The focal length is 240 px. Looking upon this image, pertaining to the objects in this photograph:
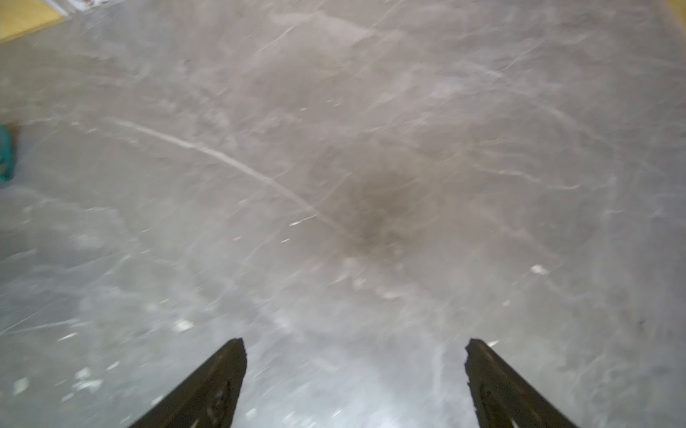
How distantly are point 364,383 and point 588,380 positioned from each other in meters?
0.17

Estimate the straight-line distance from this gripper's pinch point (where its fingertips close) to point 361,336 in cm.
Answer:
12.0

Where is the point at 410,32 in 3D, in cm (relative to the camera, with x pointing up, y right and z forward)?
(19.0, 6.7, 26.8)

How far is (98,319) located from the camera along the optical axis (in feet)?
0.78

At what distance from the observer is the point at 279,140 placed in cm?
25.7

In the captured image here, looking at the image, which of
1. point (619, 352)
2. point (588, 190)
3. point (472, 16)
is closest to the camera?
point (619, 352)

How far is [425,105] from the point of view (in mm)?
246

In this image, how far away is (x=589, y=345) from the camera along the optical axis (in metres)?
0.19

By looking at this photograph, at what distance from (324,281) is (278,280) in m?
0.04

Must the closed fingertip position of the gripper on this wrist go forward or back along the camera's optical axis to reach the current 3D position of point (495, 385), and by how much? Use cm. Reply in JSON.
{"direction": "back", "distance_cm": 2.0}

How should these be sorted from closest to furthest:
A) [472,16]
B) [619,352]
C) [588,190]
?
[619,352], [588,190], [472,16]

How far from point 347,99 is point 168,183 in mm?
212

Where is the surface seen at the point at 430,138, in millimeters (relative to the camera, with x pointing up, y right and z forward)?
(70, 78, 238)

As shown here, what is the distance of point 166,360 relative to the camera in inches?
8.66

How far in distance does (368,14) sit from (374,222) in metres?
0.23

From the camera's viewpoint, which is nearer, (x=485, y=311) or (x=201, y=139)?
(x=485, y=311)

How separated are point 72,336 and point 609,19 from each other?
61.1cm

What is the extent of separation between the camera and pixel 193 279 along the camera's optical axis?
0.23m

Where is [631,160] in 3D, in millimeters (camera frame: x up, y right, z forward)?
(45, 247, 211)

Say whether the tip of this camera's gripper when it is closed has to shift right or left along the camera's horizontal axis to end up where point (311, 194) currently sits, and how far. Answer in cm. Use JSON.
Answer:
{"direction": "left", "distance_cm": 3.9}

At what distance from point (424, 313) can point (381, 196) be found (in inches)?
4.06

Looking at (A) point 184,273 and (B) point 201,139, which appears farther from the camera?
(B) point 201,139

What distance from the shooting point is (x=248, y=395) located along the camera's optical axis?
0.675 ft

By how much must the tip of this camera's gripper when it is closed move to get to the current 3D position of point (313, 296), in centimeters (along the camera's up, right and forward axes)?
(-1.8, -3.4, 12.2)

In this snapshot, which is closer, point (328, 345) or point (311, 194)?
point (328, 345)

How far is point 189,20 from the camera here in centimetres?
31.2

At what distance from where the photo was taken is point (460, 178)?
22.5 cm
